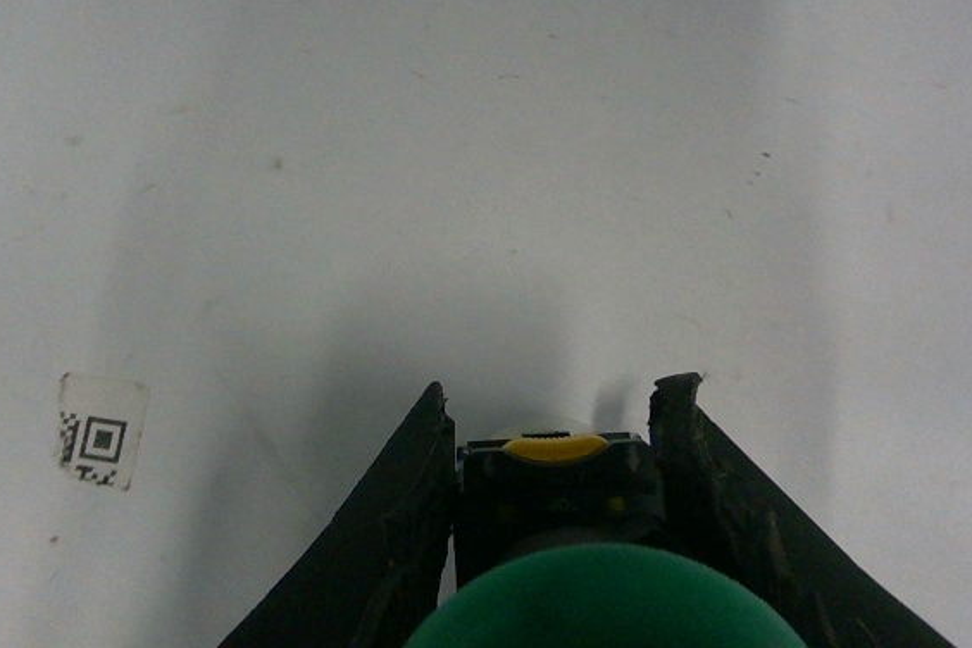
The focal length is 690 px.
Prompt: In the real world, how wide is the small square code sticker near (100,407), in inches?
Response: About 0.6 inches.

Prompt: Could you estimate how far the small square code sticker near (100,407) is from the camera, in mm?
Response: About 126 millimeters from the camera.

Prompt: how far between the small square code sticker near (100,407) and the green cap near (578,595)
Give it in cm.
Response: It comes to 10.1 centimeters.

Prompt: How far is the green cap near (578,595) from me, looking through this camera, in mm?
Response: Estimated at 62 millimeters.

